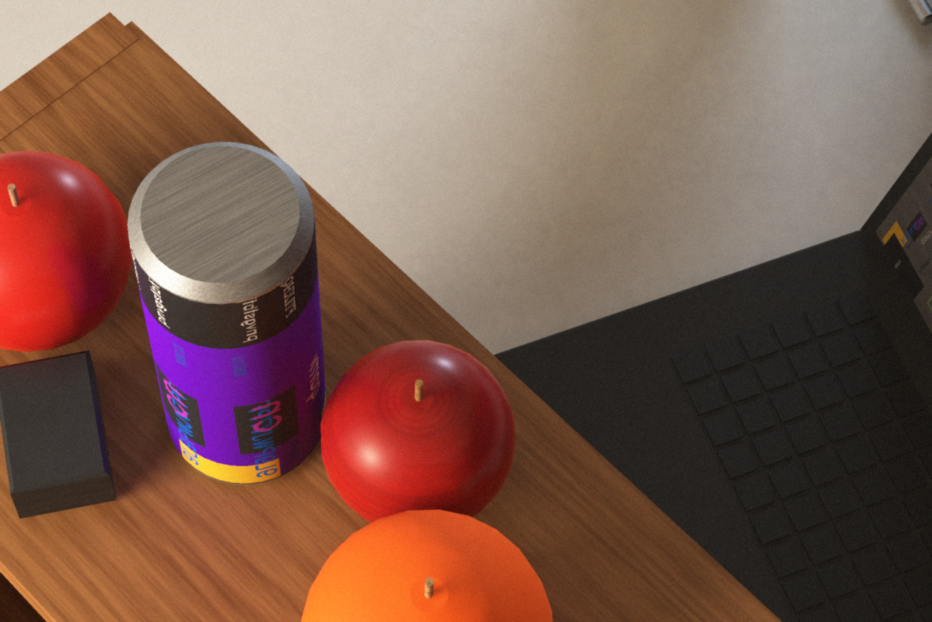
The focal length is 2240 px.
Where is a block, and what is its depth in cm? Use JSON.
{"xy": [54, 435], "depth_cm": 72.4}
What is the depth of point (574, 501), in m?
0.74
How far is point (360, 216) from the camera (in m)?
1.21
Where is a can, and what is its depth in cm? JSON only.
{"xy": [232, 308], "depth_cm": 63.0}
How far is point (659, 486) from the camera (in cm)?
112.4
